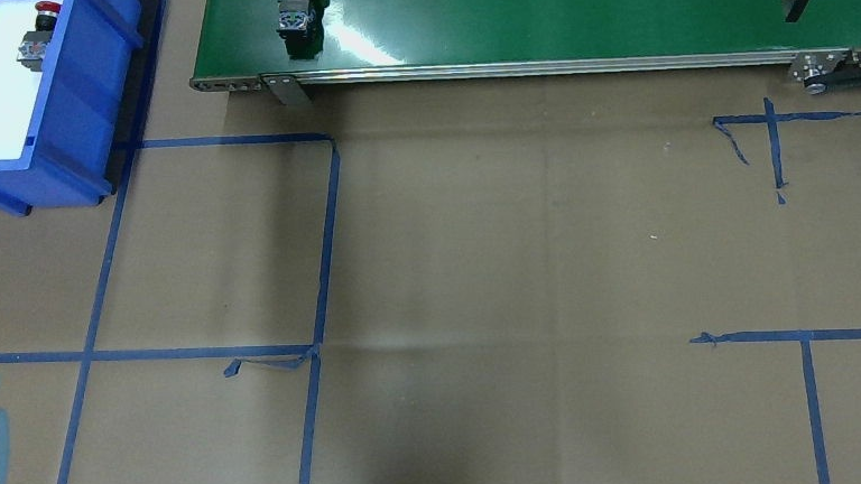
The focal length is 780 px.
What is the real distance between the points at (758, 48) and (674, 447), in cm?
41.4
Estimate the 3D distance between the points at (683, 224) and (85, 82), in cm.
66.1
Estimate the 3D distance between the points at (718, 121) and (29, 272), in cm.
77.0
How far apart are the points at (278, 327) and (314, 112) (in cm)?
24.8
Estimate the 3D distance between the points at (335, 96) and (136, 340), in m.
0.331
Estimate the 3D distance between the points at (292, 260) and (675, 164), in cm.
42.8
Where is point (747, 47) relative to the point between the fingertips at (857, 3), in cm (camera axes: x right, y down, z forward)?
1.1, -0.7, 31.0
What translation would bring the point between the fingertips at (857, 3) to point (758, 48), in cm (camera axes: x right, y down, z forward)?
2.3, -0.6, 31.1
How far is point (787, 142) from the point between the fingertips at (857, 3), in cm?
35.6
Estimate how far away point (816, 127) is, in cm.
86.6
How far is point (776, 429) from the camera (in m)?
0.742
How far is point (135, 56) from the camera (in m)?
0.940
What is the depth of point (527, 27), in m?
0.865
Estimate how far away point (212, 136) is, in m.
0.906
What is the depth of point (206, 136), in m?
0.906
